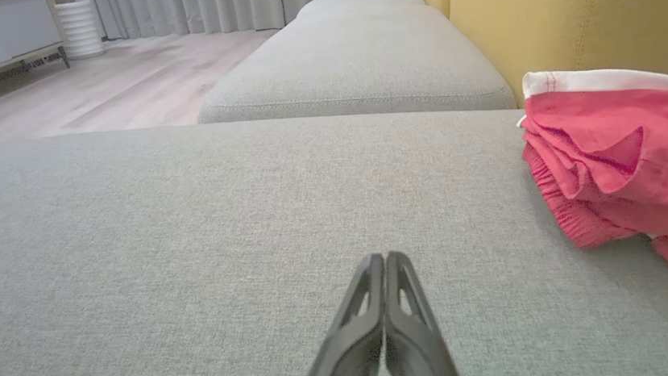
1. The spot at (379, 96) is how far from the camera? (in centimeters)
The camera is 65.4 centimeters from the spot at (379, 96).
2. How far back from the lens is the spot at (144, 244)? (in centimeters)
I'd estimate 26.1 centimeters.
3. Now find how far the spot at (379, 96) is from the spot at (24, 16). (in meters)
Close to 2.873 meters.
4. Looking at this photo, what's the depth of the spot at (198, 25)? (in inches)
I'd estimate 148.9 inches.
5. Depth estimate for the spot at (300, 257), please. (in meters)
Approximately 0.234 meters.
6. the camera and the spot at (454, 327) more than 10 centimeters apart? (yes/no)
Yes.
